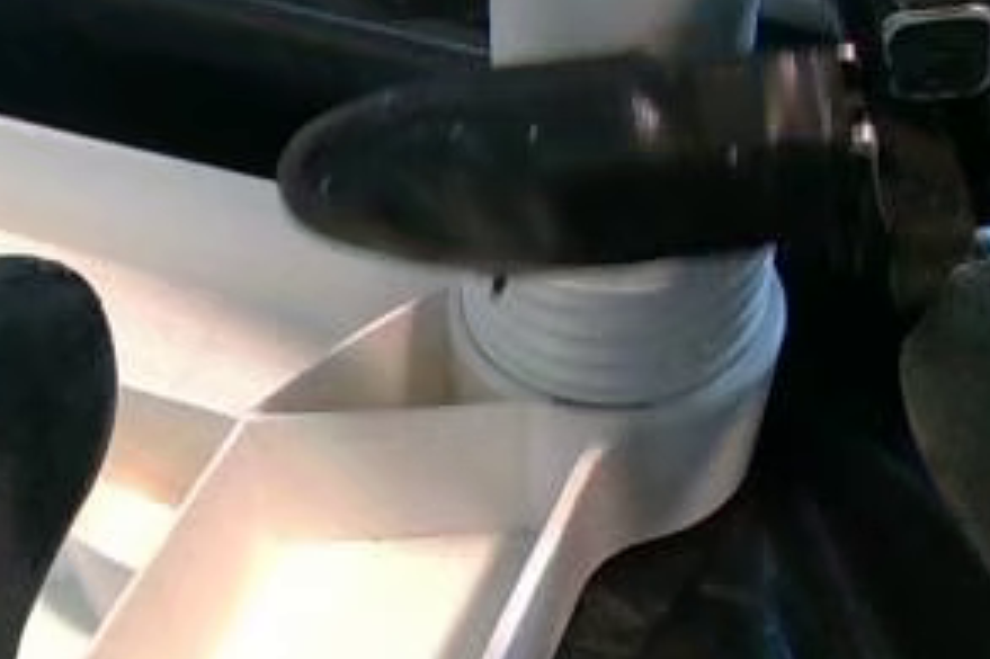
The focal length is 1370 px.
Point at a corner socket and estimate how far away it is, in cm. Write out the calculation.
Pixel: (623, 353)
Edges: (461, 352), (780, 322)
Apparent size = √((780 - 461)² + (352 - 322)²) = 320 px
True size ≈ 5.1 cm
Depth = focal length · true size / apparent size = 1370 · 5.1 / 320 = 21.8 cm
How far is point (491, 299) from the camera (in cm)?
21.1
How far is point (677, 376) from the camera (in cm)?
20.7
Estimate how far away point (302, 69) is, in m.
0.27
